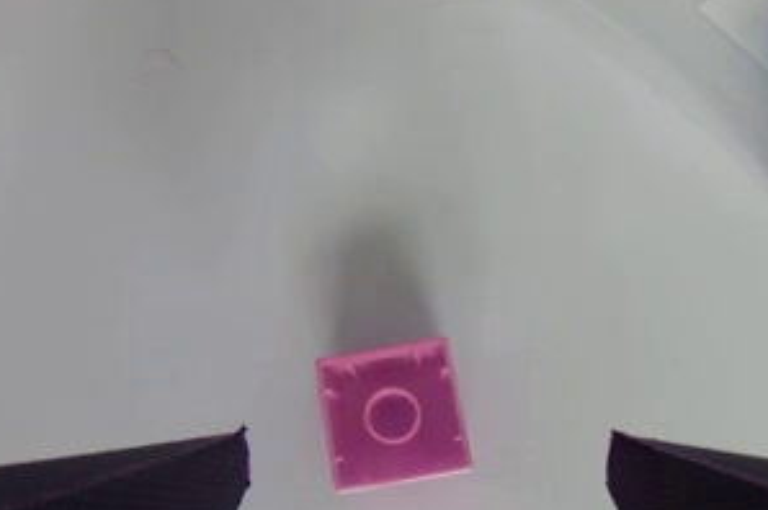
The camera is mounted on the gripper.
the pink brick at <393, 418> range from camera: 0.13 m
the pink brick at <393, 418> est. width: 0.03 m
